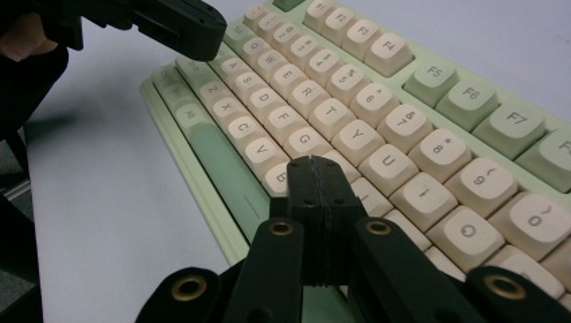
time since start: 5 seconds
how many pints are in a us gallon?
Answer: eight pints
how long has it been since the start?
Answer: it's been 5 seconds since the start.
What distance separates the green space bar at (225, 172) from the camera? Answer in a sentence.
Answer: Measured from the camera, the green space bar at (225, 172) is 13.9 cm away.
distance from camera to the point at (527, 24)? Answer in a sentence.
Answer: The distance between the lens and the point at (527, 24) is 19.0 cm.
Depth-wise, which is further back, the point at (453, 189) or the point at (74, 237)? Answer in a sentence.
Answer: Between the point at (453, 189) and the point at (74, 237), the greater distance from the camera belongs to the point at (74, 237).
Which is closest to the camera between the point at (318, 26) and the point at (457, 93)? Answer in a sentence.
Answer: Of the point at (318, 26) and the point at (457, 93), the lower depth value goes to the point at (457, 93).
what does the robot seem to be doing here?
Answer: it looks like it's reaching toward the keyboard, maybe to press a key.
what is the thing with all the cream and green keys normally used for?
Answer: it's used for typing text and commands into a computer.
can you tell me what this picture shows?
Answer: a black gripper is over a cream and green keyboard on a pale table, with another dark device at the upper left.
